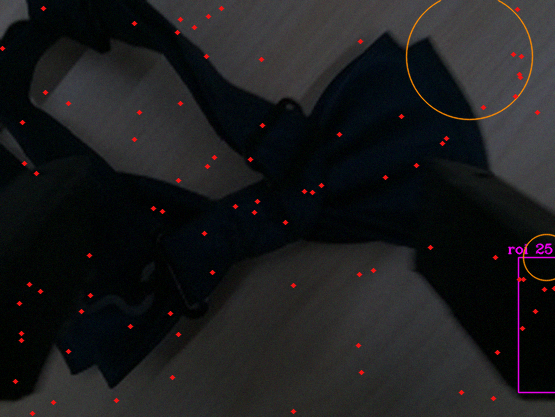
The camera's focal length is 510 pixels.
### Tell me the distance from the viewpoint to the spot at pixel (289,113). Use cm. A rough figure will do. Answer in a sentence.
The camera sees the spot at pixel (289,113) at a depth of 11 centimetres.

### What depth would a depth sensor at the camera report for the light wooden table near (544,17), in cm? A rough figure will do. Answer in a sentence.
The camera sees the light wooden table near (544,17) at a depth of 14 centimetres.

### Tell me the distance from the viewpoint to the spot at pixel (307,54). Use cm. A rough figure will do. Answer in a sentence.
The z-distance from the camera to the spot at pixel (307,54) is 13 centimetres.

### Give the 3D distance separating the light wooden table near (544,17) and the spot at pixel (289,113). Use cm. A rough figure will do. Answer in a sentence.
The direct distance between the light wooden table near (544,17) and the spot at pixel (289,113) works out to 8 centimetres.

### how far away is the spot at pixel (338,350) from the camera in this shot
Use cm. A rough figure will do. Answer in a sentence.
In camera coordinates, the spot at pixel (338,350) has a depth of 14 centimetres.

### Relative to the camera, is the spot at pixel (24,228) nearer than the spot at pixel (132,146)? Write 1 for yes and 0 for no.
1

